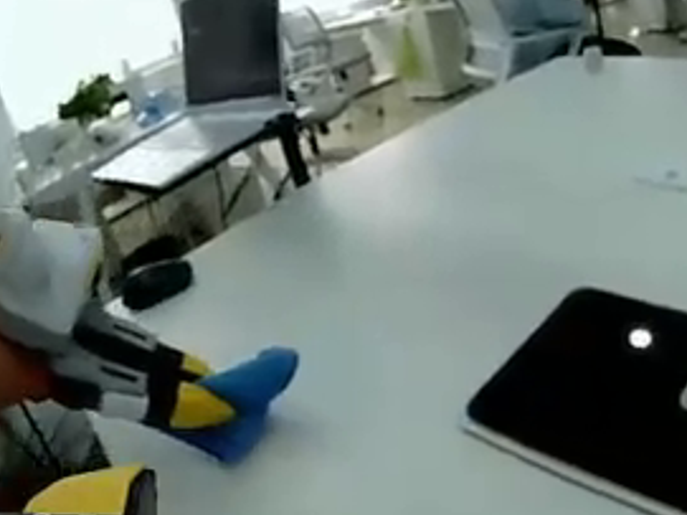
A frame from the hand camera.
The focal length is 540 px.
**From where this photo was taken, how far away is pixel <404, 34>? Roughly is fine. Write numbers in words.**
fourteen feet

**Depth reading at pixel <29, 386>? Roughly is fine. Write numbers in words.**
one foot

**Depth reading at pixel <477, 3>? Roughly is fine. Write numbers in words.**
seven feet

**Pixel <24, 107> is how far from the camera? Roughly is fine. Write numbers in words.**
twelve feet

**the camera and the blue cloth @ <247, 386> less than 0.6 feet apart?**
no

